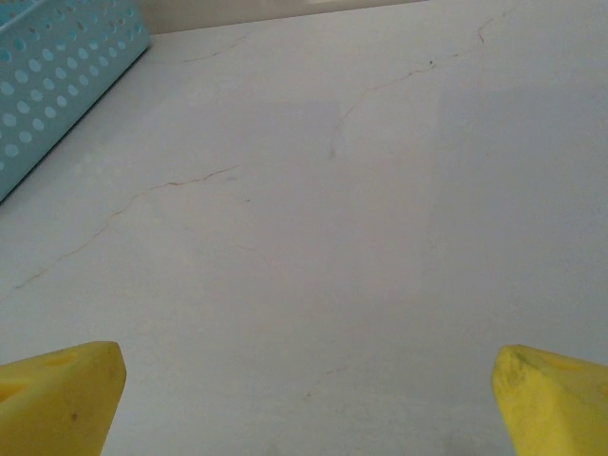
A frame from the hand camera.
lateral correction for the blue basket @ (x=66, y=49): left
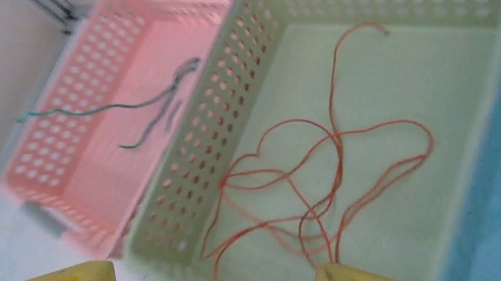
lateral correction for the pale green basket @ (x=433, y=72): right
